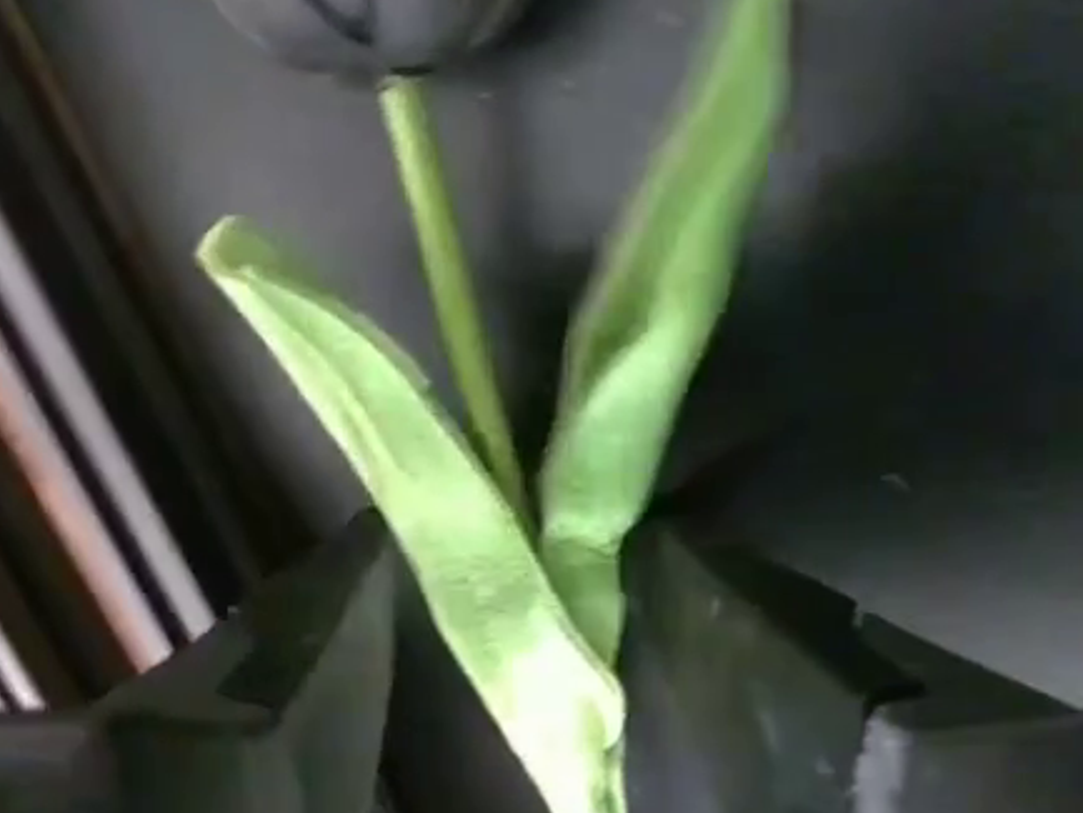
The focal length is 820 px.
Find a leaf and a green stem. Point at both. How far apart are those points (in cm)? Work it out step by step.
Leaf: pixel (661, 286), depth ≈ 8.7 cm
Green stem: pixel (406, 116), depth ≈ 8.9 cm
Offset in the image plane ≈ 3.3 cm
Depth offset = 8.9 - 8.7 = 0.2 cm
Total distance = √(offset in the image plane² + depth offset²) = √(3.3² + 0.2²) = 3.3 cm
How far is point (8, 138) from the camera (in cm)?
11.9
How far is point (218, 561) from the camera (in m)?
0.13
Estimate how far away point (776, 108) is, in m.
0.08
